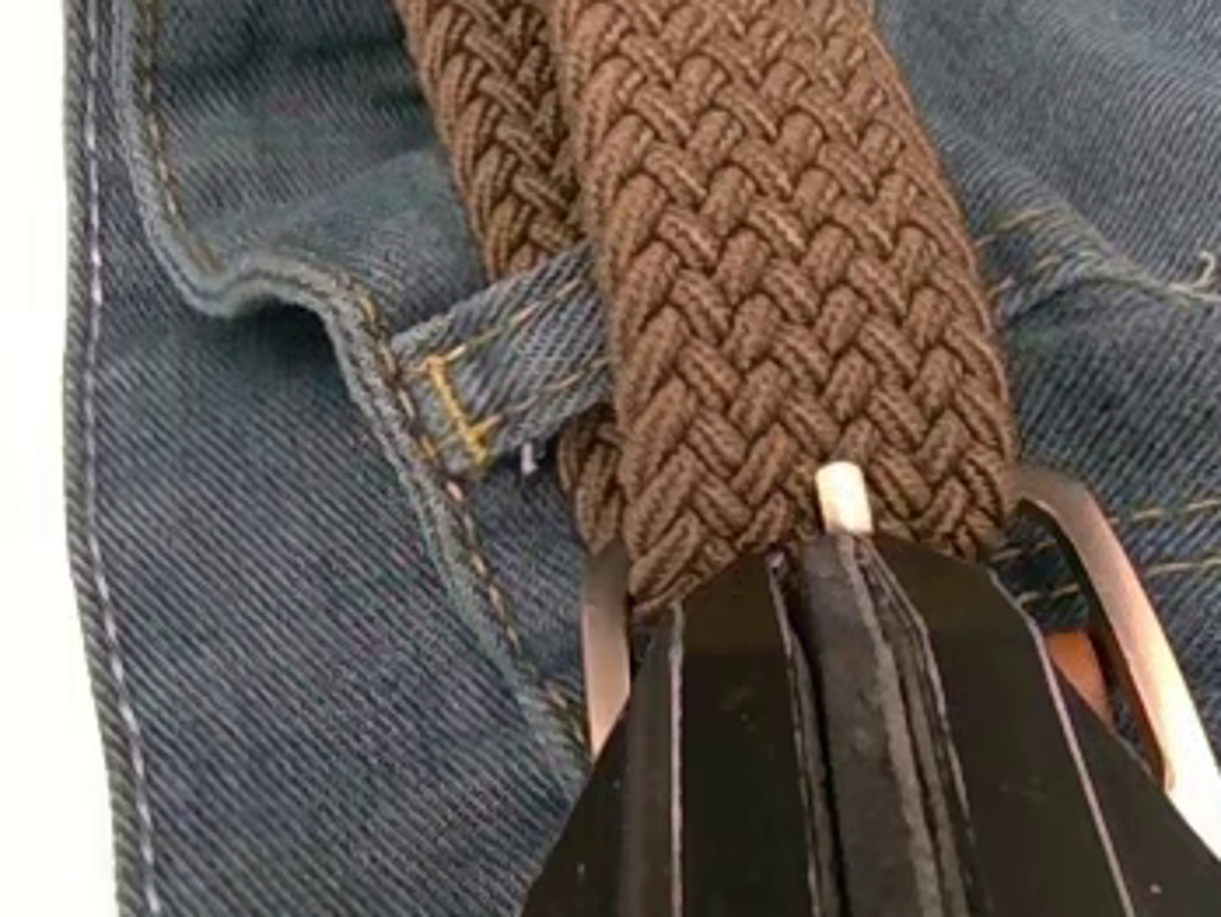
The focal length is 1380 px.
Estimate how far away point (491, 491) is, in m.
0.115
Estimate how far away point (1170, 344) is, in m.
0.118
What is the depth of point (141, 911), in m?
0.102
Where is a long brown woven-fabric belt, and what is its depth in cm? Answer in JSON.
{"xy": [659, 85], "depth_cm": 10.9}
